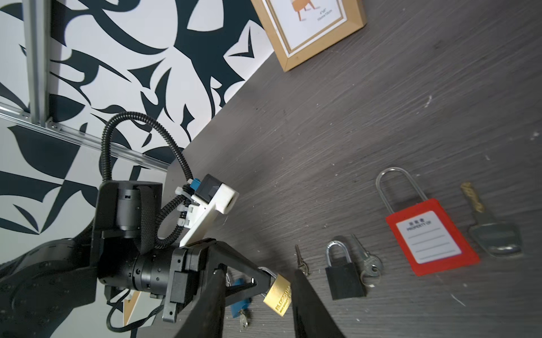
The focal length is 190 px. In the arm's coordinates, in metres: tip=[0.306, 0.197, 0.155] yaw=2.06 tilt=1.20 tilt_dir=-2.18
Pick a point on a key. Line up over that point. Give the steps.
Key: at (373, 266)
Going straight down, the gripper lands at: (372, 280)
Offset right in the image: about 0.004 m
Offset up in the image: about 0.010 m
Image right, in the arm's axes = (cos(yaw), sin(yaw)) = (cos(2.06), sin(2.06)) = (-0.470, 0.883)
Image up, in the arm's axes = (-sin(yaw), cos(yaw)) = (-0.883, -0.470)
Move = offset right * image right + offset up * image up = 0.004 * (-0.470, 0.883) + 0.010 * (-0.883, -0.470) = (-0.011, -0.001) m
Target = tip + move = (0.306, 0.197) + (-0.011, -0.001) = (0.295, 0.196) m
Distance to move = sqrt((-0.011)^2 + (-0.001)^2) = 0.011 m
Lined up before moving (within 0.02 m)? 0.011 < 0.02, so yes
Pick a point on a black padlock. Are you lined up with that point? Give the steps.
Black padlock: at (343, 276)
Going straight down, the gripper lands at: (372, 280)
Offset right in the image: about -0.021 m
Offset up in the image: about 0.003 m
Image right, in the arm's axes = (cos(yaw), sin(yaw)) = (cos(2.06), sin(2.06)) = (-0.470, 0.883)
Image up, in the arm's axes = (-sin(yaw), cos(yaw)) = (-0.883, -0.470)
Move = offset right * image right + offset up * image up = -0.021 * (-0.470, 0.883) + 0.003 * (-0.883, -0.470) = (0.007, -0.020) m
Target = tip + move = (0.306, 0.197) + (0.007, -0.020) = (0.313, 0.177) m
Distance to move = sqrt(0.007^2 + (-0.020)^2) = 0.021 m
Lined up (within 0.02 m)? 0.021 >= 0.02, so no
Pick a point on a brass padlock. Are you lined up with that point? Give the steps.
Brass padlock: at (277, 299)
Going straight down, the gripper lands at: (372, 280)
Offset right in the image: about -0.097 m
Offset up in the image: about -0.016 m
Image right, in the arm's axes = (cos(yaw), sin(yaw)) = (cos(2.06), sin(2.06)) = (-0.470, 0.883)
Image up, in the arm's axes = (-sin(yaw), cos(yaw)) = (-0.883, -0.470)
Move = offset right * image right + offset up * image up = -0.097 * (-0.470, 0.883) + (-0.016) * (-0.883, -0.470) = (0.060, -0.078) m
Target = tip + move = (0.306, 0.197) + (0.060, -0.078) = (0.366, 0.119) m
Distance to move = sqrt(0.060^2 + (-0.078)^2) = 0.098 m
Lined up (within 0.02 m)? 0.098 >= 0.02, so no
